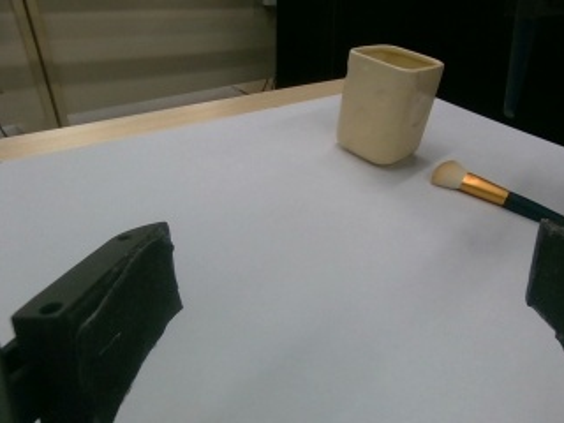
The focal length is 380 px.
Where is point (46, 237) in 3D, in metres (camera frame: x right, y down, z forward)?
(-0.167, 0.018, 0.285)

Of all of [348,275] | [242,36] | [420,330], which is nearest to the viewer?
[420,330]

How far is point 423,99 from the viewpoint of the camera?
38.1 centimetres

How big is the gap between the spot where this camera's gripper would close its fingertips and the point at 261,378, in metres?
0.132

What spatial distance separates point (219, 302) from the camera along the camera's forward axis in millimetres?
249

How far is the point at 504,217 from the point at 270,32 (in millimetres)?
1691

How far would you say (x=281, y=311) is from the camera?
24.6 centimetres

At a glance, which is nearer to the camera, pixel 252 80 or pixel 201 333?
pixel 201 333

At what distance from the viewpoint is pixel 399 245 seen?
310 millimetres

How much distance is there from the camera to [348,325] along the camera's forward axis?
0.241 m

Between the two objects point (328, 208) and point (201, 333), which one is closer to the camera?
point (201, 333)

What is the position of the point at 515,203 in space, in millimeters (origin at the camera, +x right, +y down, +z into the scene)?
(232, -8, 360)

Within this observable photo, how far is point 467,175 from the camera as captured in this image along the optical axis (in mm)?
384

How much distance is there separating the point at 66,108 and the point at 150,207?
1.310 m

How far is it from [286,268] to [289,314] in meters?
0.041

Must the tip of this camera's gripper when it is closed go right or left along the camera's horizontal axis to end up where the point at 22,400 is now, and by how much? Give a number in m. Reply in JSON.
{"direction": "left", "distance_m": 0.058}

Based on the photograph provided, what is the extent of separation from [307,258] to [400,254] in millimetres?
77

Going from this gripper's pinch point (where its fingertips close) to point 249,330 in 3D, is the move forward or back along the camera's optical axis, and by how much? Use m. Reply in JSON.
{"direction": "forward", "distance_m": 0.122}

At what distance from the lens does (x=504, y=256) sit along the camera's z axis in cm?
30.9

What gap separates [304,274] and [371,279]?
4.9 centimetres

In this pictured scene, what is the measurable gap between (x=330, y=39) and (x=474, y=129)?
0.824 m

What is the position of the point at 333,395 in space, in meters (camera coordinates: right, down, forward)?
(0.028, 0.099, 0.203)

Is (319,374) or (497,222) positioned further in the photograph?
(497,222)

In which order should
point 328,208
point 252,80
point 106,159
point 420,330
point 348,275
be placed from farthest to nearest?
point 252,80 → point 106,159 → point 328,208 → point 348,275 → point 420,330

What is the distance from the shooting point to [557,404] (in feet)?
0.671

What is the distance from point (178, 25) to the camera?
1.509 m

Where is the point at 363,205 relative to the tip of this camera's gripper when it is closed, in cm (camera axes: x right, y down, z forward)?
(5.8, -1.2, 24.2)
